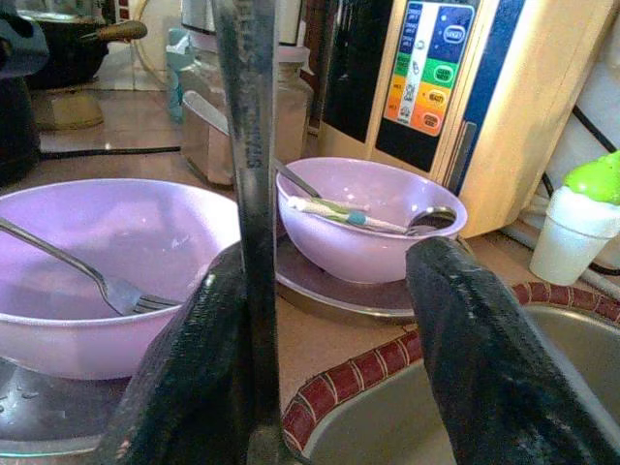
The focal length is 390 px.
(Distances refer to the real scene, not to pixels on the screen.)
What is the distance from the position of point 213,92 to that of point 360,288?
0.736 feet

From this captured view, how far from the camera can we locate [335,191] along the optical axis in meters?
0.343

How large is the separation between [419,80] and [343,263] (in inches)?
7.31

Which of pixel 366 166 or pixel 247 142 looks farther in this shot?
pixel 366 166

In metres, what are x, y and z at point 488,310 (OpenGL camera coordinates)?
(0.030, -0.014, -0.065)

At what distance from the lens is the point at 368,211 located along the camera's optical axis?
33.7 centimetres

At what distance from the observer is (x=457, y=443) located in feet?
0.234

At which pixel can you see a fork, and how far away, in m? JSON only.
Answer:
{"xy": [92, 276], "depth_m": 0.219}

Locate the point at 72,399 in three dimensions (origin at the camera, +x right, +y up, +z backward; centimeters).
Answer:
(-10.5, -7.6, -17.2)

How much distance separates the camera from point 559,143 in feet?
1.329

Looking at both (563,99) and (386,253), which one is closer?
(386,253)

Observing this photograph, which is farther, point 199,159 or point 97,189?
point 199,159

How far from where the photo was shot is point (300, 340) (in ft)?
0.793

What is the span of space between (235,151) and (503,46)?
0.948ft

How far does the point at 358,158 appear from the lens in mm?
416

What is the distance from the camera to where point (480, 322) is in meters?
0.064

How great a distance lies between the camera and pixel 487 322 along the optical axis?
64 millimetres

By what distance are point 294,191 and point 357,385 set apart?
143 mm
